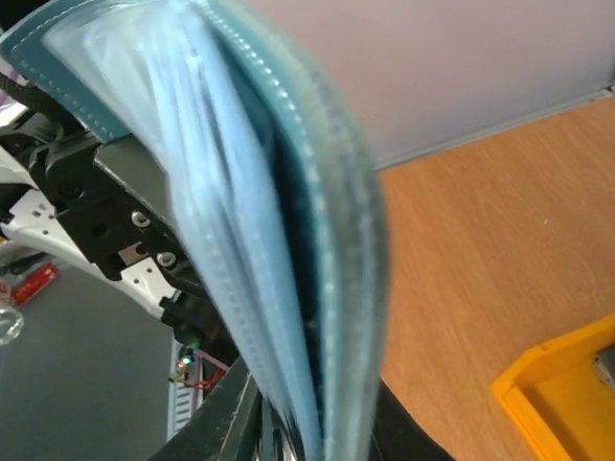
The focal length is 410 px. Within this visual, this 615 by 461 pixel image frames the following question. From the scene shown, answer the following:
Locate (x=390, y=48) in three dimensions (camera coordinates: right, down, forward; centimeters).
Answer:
(12.9, -28.2, 63.4)

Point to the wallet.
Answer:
(280, 187)

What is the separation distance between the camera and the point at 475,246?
1.905 ft

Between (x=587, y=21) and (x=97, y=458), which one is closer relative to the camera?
(x=97, y=458)

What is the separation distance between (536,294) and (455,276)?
97 millimetres

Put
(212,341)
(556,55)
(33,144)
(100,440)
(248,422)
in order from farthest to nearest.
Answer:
(556,55)
(100,440)
(212,341)
(33,144)
(248,422)

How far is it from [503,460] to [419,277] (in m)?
0.232

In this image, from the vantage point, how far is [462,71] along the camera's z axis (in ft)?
2.248

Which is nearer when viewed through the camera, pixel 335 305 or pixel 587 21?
pixel 335 305

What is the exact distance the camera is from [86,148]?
0.142 m

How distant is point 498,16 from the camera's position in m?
0.627

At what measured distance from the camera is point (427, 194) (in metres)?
0.662

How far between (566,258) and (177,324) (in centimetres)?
49.3

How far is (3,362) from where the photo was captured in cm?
67.1

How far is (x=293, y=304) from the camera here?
69 millimetres

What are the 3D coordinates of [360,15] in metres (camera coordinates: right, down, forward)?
(0.076, -0.311, 0.589)

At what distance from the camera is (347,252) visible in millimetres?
67

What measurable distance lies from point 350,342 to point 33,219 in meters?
0.464
